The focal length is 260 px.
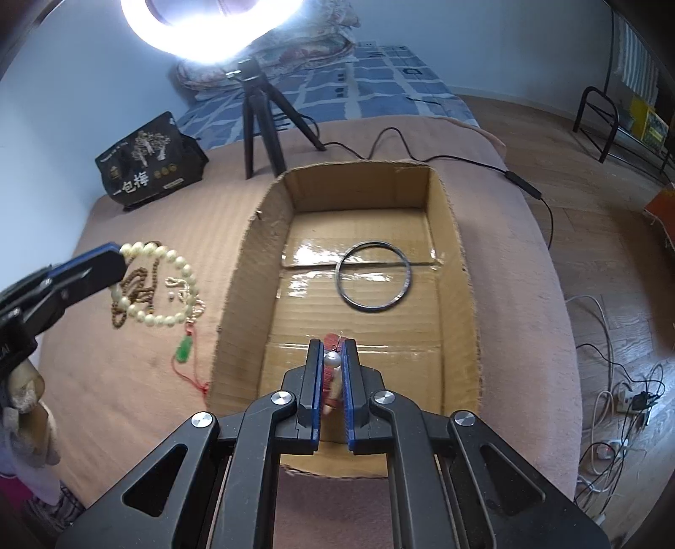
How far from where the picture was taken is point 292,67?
754 millimetres

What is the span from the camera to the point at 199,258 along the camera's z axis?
1.024ft

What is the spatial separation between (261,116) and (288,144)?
160 millimetres

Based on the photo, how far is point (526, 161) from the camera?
2.506 ft

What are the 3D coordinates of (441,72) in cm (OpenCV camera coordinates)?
(63.3, -120.5, 103.7)

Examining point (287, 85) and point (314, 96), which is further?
point (287, 85)

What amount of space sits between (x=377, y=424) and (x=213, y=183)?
454 millimetres

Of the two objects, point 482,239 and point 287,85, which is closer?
point 482,239

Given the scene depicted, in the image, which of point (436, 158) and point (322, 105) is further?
point (322, 105)

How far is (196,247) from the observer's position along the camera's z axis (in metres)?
0.325

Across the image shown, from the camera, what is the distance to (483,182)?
11.74 inches

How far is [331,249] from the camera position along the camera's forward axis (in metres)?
0.268

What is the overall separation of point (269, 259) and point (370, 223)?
0.373 feet

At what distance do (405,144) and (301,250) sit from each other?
0.809ft

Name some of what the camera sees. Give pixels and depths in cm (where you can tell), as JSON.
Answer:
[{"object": "cable", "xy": [485, 165]}, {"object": "cardboard box", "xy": [249, 270], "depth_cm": 22.0}, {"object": "pearl earring", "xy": [332, 359]}, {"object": "dark bangle", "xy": [373, 276]}]

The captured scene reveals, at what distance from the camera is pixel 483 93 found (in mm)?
1075

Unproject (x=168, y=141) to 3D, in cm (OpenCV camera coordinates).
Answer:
(-29.1, -24.9, 34.7)

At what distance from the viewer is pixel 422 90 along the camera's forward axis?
19.96 inches
